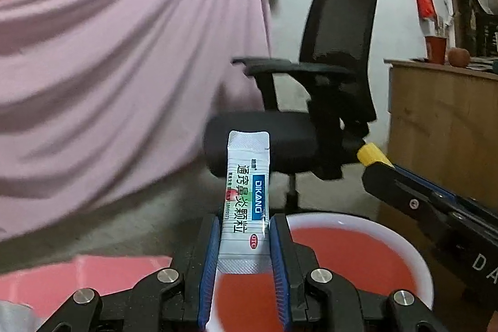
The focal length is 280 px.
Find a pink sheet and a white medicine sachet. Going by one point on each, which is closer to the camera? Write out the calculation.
Pink sheet: pixel (59, 64), depth ≈ 76.0 cm
White medicine sachet: pixel (246, 195), depth ≈ 12.8 cm
Comparison: 12.8 < 76.0
Answer: white medicine sachet
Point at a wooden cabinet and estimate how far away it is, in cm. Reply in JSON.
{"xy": [455, 128], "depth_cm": 52.7}
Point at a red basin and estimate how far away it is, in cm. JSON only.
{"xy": [410, 263], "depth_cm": 28.0}
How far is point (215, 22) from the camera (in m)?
1.016
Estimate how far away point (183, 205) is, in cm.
121.0
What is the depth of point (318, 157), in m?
0.604
